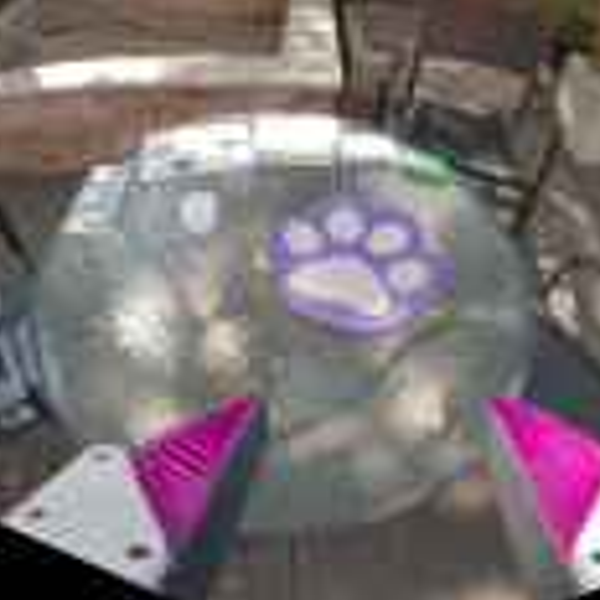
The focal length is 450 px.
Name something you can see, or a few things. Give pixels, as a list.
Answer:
- round glass table [209, 354]

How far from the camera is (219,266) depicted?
661mm

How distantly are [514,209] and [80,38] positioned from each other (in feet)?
10.587

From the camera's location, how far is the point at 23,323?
0.922 m

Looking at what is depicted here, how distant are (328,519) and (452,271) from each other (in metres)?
0.408

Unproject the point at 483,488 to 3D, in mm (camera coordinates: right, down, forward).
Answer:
(489, 554, 1128)

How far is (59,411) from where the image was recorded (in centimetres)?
50.2

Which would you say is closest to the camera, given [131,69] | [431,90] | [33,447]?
[33,447]

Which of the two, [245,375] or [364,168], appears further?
[364,168]

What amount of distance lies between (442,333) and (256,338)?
24.9cm

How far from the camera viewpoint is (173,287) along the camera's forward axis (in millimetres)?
634

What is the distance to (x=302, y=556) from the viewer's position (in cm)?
105.0

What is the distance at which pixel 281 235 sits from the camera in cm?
69.5

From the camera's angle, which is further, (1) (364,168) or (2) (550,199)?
(2) (550,199)

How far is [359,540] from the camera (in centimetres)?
107.4

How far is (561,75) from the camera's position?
265.1cm

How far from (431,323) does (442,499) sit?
2.521ft

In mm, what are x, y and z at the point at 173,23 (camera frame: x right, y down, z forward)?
(-1039, -1998, 2841)
